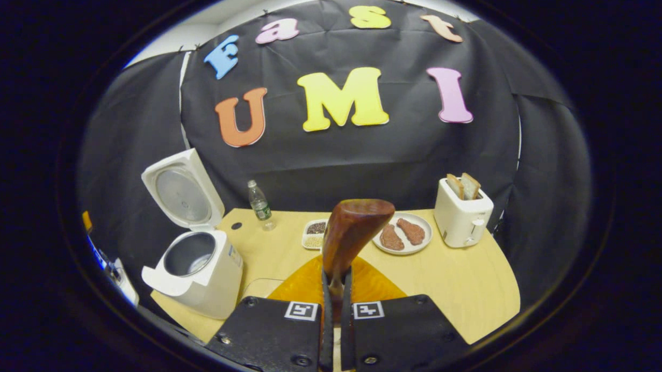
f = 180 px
The camera sees the plate at pixel <404, 233> at a depth of 50.5 centimetres.
The z-distance from the camera to the divided tray at pixel <312, 233> is 58.3 centimetres.
In this image, the depth of the spot at pixel <312, 208> is roughly 82.8 centimetres.
Comparing the spoon at pixel <349, 233> and the toaster at pixel <461, 213>, the smaller distance from the camera belongs to the spoon.
